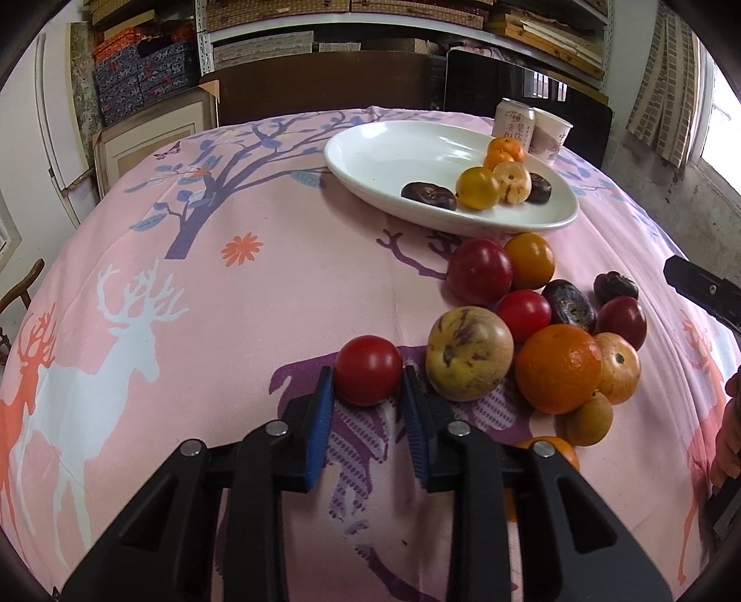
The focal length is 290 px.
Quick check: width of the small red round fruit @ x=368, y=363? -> Roughly 2.7 cm
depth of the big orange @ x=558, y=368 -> Roughly 9.9 cm
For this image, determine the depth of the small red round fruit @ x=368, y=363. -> Roughly 10.8 cm
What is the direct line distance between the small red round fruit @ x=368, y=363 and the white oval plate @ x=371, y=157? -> Roughly 25.0 cm
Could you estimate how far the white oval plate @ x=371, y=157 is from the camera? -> Roughly 27.9 cm
